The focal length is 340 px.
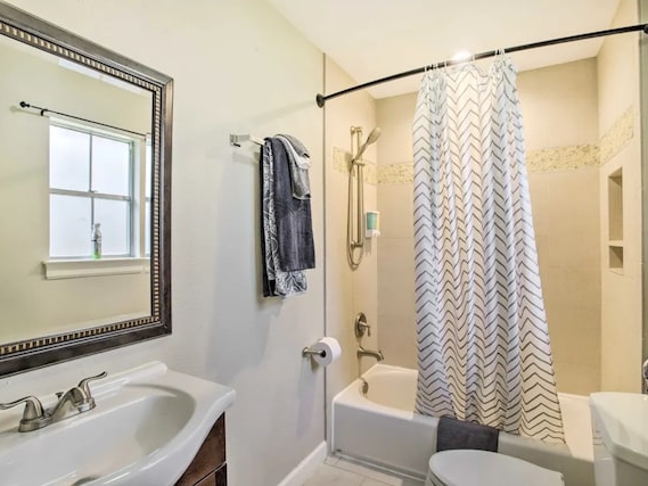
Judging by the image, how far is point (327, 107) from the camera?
2.15 meters

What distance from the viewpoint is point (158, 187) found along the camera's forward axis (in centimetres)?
116

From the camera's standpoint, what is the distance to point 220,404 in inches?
36.5

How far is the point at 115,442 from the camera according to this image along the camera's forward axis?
2.95 feet

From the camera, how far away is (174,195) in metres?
1.23

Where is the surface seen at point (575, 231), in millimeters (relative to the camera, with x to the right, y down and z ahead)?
(1684, -76, 2220)

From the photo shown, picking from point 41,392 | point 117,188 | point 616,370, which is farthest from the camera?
point 616,370

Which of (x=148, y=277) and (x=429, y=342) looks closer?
(x=148, y=277)

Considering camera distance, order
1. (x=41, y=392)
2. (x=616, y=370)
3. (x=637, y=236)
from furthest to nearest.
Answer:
1. (x=616, y=370)
2. (x=637, y=236)
3. (x=41, y=392)

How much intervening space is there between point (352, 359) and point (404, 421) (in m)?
0.61

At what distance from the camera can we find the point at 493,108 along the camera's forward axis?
1.70 meters

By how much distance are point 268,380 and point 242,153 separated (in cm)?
108

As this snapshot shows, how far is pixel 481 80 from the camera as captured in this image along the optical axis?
1.75 m

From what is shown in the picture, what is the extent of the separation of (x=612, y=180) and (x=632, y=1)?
896mm

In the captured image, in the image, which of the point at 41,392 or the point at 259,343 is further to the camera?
the point at 259,343

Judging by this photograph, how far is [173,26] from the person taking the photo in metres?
1.22

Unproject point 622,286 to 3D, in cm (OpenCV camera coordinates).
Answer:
(155, 22, 172)

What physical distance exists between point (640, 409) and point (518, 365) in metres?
0.52

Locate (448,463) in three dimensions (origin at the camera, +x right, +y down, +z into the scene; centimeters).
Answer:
(53, 95, 144)

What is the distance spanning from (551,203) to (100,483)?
2.67 meters

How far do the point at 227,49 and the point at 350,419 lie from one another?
2.12 metres

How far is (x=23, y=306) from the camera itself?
0.88 meters
